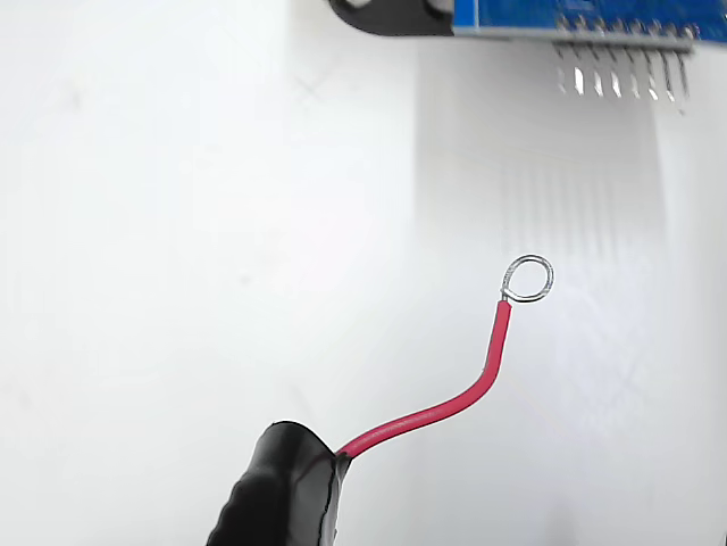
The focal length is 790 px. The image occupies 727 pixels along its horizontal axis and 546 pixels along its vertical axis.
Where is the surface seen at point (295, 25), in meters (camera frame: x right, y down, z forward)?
(-0.035, -0.100, 0.296)

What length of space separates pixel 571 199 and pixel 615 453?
0.09 metres

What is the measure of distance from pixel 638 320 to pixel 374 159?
0.348 feet

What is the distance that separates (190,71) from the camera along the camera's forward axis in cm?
29.5

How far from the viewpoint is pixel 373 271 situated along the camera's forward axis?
0.26 metres

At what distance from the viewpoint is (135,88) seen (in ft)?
0.97

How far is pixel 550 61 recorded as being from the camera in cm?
27.8

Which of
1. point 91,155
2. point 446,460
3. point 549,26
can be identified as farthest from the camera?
point 91,155

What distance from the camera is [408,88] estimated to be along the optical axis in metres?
0.28

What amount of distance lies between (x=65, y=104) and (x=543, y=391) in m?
0.22

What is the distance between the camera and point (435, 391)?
244 mm

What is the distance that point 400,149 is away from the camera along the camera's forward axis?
272 millimetres

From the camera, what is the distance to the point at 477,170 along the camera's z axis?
26.6 centimetres

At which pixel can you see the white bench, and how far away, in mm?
(172, 286), 265 mm

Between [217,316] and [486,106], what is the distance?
0.12 metres

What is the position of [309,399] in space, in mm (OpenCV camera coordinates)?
(-24, 39, 247)

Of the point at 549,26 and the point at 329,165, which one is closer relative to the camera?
the point at 549,26

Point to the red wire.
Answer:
(454,400)

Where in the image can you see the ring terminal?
[528,279]
